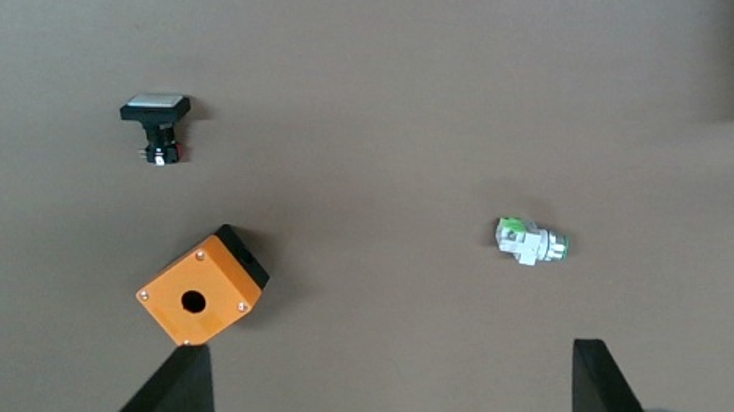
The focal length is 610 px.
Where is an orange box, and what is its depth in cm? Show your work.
Position in the image: (205, 284)
Edge pixels: (181, 257), (229, 324)
Size in pixels = sqrt((229 - 181)^2 + (324 - 257)^2) = 82 px
Actual size: about 7.2 cm
Depth = focal length * actual size / size in pixels = 610 * 7.2 / 82 = 53.6 cm
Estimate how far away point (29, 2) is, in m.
0.542
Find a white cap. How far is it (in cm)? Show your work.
Position in the image: (155, 125)
Edge pixels: (155, 93), (155, 164)
Size in pixels = 164 - 93 = 71 px
Actual size: about 6.5 cm
Depth = focal length * actual size / size in pixels = 610 * 6.5 / 71 = 55.8 cm
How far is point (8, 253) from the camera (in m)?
0.592
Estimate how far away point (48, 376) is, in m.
0.620
